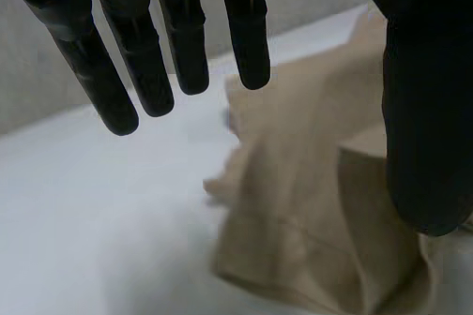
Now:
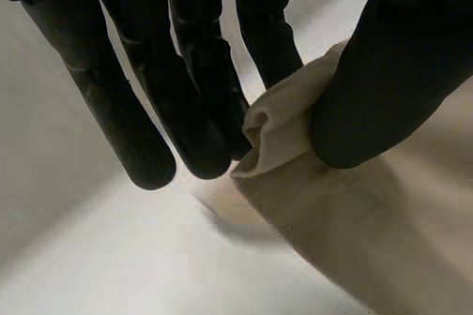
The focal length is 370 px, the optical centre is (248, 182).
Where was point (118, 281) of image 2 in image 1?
[69, 175]
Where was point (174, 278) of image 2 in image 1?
[119, 183]
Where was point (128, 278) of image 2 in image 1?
[79, 175]
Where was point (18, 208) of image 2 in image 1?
[6, 94]
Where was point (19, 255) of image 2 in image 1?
out of view
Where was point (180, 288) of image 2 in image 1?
[121, 191]
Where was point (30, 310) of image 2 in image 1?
out of view
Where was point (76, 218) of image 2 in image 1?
[58, 122]
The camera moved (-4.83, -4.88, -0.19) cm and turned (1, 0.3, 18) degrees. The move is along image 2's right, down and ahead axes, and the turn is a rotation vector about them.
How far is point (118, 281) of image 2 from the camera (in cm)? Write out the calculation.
Match in image 1: (69, 175)
Lens distortion: small
Corrected for the turn = (69, 175) rotated by (-1, -0.3, -18) degrees = (74, 238)
Parallax in x = 74 - 118 = -44 px
Pixels from centre = 74 - 248 = -174 px
Depth = (focal length * move right - pixels from centre * move ahead) / parallax = (370 * (-4.83) - (-174) * (-0.19)) / (-44) = (-1787.1 - 33.06) / (-44) = -1820.16 / (-44) = 41.4 cm
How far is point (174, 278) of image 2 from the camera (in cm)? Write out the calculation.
Match in image 1: (119, 183)
Lens distortion: small
Corrected for the turn = (119, 183) rotated by (-1, -0.3, -18) degrees = (124, 230)
Parallax in x = 124 - 174 = -50 px
Pixels from centre = 124 - 248 = -124 px
Depth = (focal length * move right - pixels from centre * move ahead) / parallax = (370 * (-4.83) - (-124) * (-0.19)) / (-50) = (-1787.1 - 23.56) / (-50) = -1810.66 / (-50) = 36.2 cm
